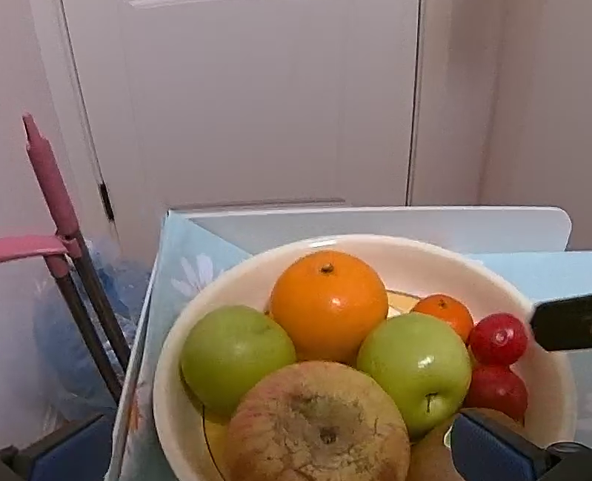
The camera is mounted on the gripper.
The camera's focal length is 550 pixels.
[request] How far from the camera would you say the spot at (x=515, y=82) is?
A: 4.29 meters
B: 0.56 meters
C: 1.10 meters
D: 2.17 meters
[reply] C
[request] whats closer to the camera the spot at (x=32, y=327) or the spot at (x=360, y=153)
A: the spot at (x=32, y=327)
B: the spot at (x=360, y=153)
[reply] A
[request] Which one is deeper in the image, the spot at (x=45, y=310) or the spot at (x=158, y=163)?
A: the spot at (x=45, y=310)
B: the spot at (x=158, y=163)
[reply] B
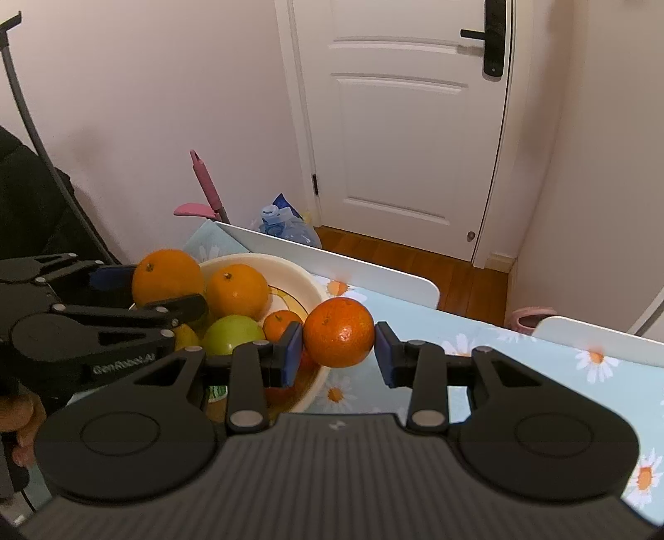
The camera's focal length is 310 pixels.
[request] How far from the camera would you say the spot at (x=422, y=79) is?
A: 0.57 meters
B: 0.90 meters
C: 2.21 meters
D: 1.41 meters
[reply] B
[request] whats closer to the camera the spot at (x=135, y=87) or the spot at (x=396, y=212)
A: the spot at (x=135, y=87)
B: the spot at (x=396, y=212)
[reply] A
[request] Which one is deeper in the image, the spot at (x=418, y=229) or the spot at (x=467, y=434)?
A: the spot at (x=467, y=434)
B: the spot at (x=418, y=229)
[reply] B
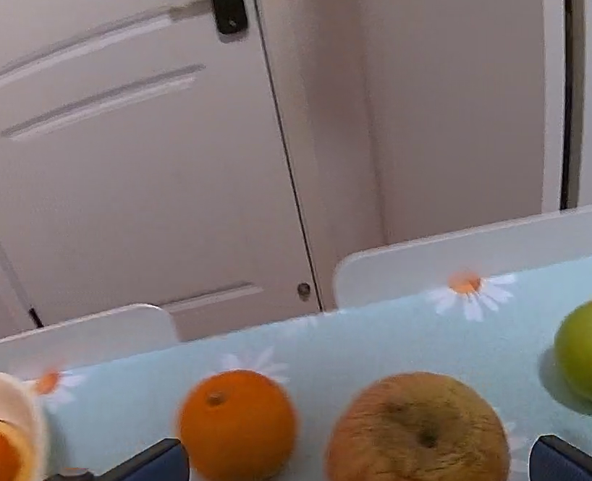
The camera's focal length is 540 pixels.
[request] How far from the camera would you say the spot at (x=170, y=351) is?
A: 0.34 meters
B: 0.63 meters
[reply] A
[request] whats closer to the camera the spot at (x=538, y=370) or the spot at (x=137, y=296)
A: the spot at (x=538, y=370)
B: the spot at (x=137, y=296)
[reply] A
